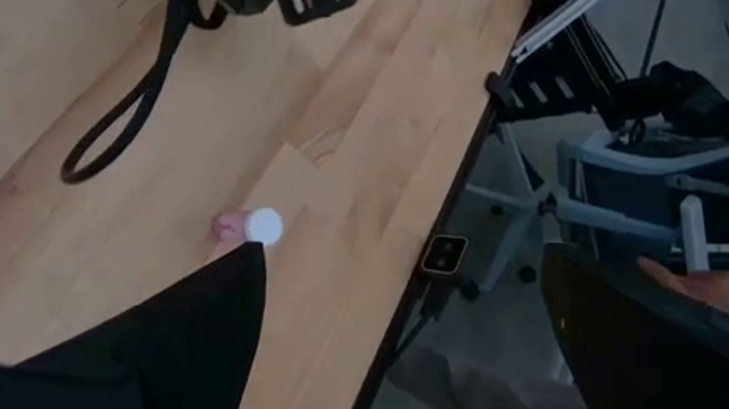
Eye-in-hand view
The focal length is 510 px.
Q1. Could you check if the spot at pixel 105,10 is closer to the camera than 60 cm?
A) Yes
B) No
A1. A

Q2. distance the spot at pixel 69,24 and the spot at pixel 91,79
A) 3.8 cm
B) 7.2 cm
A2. A

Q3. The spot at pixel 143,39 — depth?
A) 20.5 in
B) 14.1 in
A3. B

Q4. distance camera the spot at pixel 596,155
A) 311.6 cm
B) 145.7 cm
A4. B

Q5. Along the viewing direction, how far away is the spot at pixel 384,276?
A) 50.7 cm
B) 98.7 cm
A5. A

